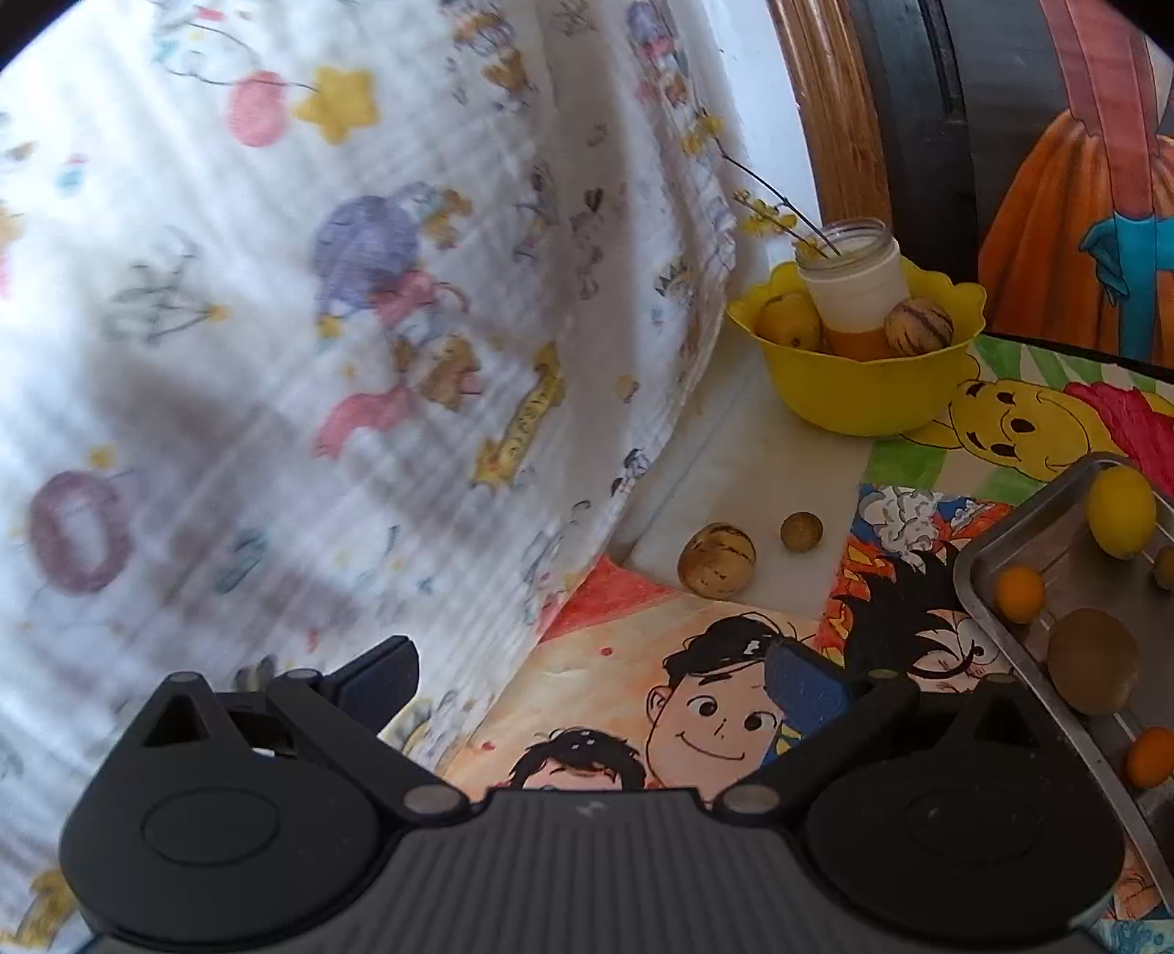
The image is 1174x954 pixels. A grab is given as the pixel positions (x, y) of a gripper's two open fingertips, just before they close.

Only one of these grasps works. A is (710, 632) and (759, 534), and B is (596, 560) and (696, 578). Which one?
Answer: A

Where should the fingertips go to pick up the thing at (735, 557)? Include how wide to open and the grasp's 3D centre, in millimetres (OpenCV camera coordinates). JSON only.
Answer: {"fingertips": [[666, 588], [773, 566]], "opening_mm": 71, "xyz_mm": [82, 44, 340]}

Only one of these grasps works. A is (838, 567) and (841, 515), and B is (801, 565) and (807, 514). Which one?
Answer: B

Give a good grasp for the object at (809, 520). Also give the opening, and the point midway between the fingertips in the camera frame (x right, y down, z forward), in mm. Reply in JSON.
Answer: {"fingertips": [[799, 575], [803, 506]], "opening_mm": 64, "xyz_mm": [142, 20, 350]}

